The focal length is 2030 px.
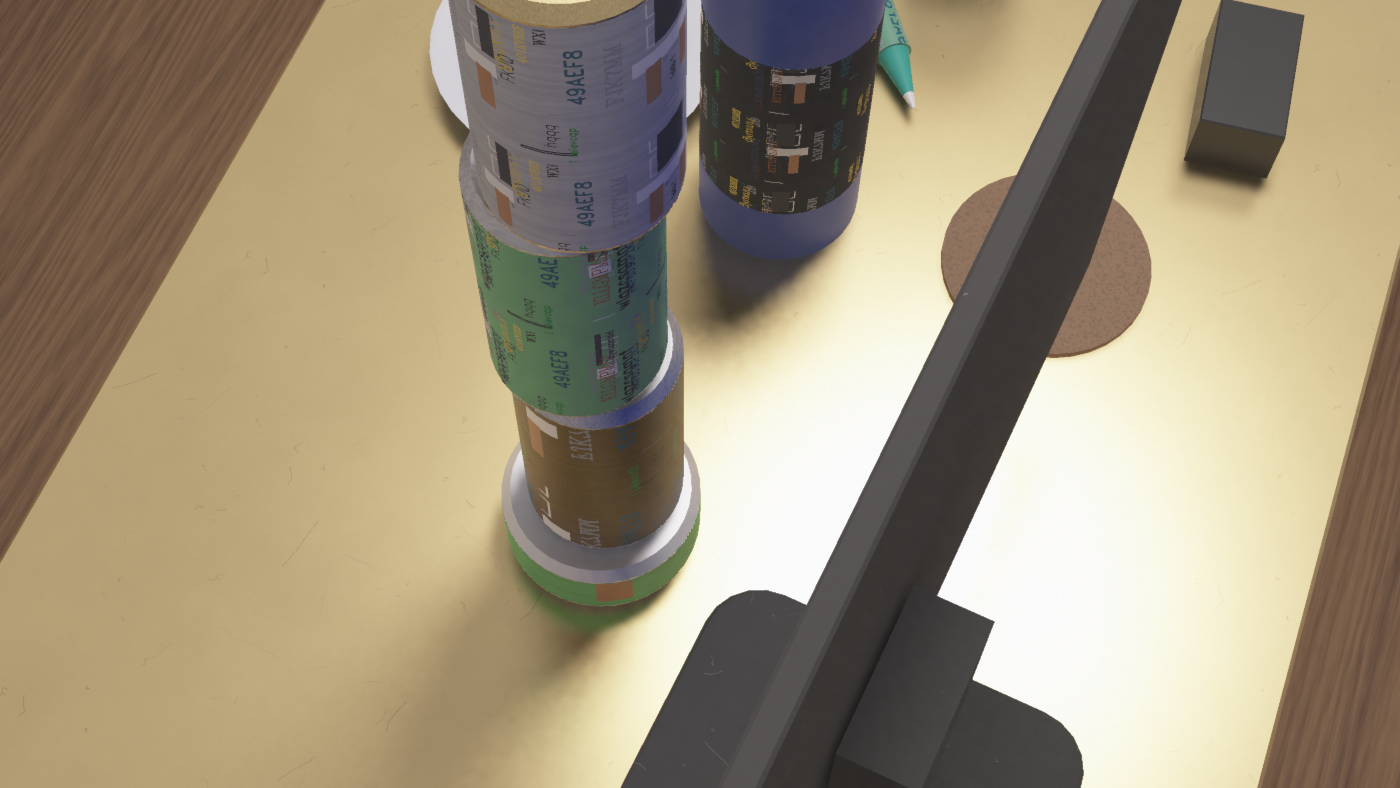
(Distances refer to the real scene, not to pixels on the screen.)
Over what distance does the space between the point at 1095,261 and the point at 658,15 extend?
456 millimetres

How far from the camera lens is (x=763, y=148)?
0.873m

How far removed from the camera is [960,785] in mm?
830

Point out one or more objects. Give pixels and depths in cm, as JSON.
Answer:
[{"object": "box", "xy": [1244, 88], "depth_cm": 95.7}]

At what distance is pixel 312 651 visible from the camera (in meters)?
0.865

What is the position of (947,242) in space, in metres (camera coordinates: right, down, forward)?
(0.116, -0.071, 0.954)

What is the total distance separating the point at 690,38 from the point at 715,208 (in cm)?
10.4

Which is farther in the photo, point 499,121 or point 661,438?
point 661,438

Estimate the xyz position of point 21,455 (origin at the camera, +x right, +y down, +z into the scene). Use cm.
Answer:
(-57.0, 5.2, 170.9)

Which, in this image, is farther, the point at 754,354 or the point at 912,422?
the point at 754,354

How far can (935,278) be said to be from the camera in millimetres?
950

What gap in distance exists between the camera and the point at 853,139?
0.889 m

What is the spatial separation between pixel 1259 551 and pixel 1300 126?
0.749 feet

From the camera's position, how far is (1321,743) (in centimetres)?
160.5

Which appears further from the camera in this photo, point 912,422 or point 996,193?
point 996,193

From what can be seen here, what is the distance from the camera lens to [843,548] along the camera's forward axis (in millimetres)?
429

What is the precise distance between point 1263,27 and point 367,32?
0.436m

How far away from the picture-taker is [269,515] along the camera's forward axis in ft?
2.930
